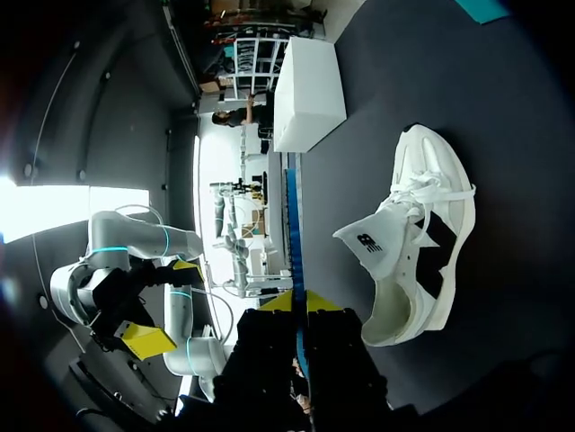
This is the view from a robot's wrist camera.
> Depth estimate for the white shoe at (422, 244), please.
0.5 feet
> Depth estimate for point (207, 218), please.
14.8 feet
> Depth estimate for point (269, 285), please.
7.0 feet
